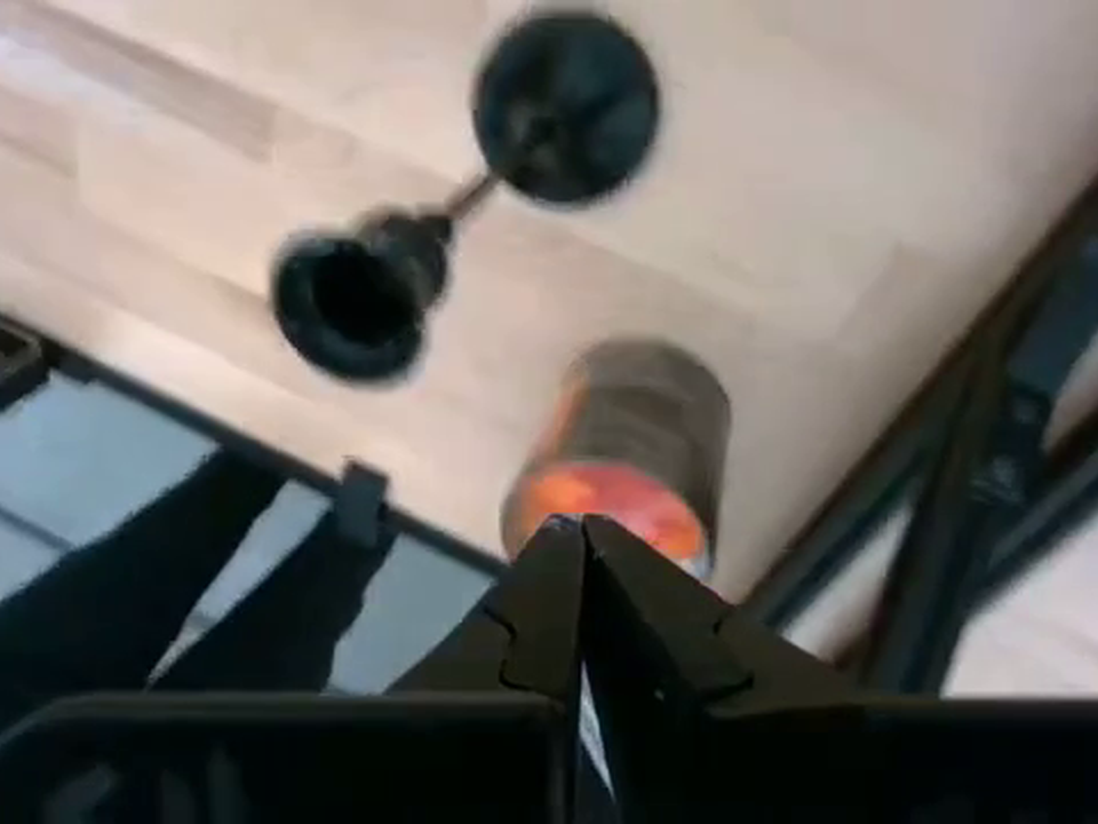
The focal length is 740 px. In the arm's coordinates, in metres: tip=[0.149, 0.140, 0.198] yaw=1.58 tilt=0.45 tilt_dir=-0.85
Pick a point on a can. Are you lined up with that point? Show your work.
Can: at (627, 458)
Where the gripper would land: (731, 142)
Gap right in the picture ≈ -0.011 m
Gap up in the picture ≈ -0.084 m
Picture right, in the arm's axes = (cos(yaw), sin(yaw)) = (cos(1.58), sin(1.58)) = (-0.009, 1.000)
Picture up, in the arm's axes = (-sin(yaw), cos(yaw)) = (-1.000, -0.009)
Move = gap right * picture right + gap up * picture up = -0.011 * (-0.009, 1.000) + (-0.084) * (-1.000, -0.009) = (0.084, -0.010) m
Goal = tip + move = (0.149, 0.140) + (0.084, -0.010) = (0.233, 0.130) m
Distance to move = sqrt(0.084^2 + (-0.010)^2) = 0.085 m
Lined up (within 0.02 m)? 0.085 >= 0.02, so no
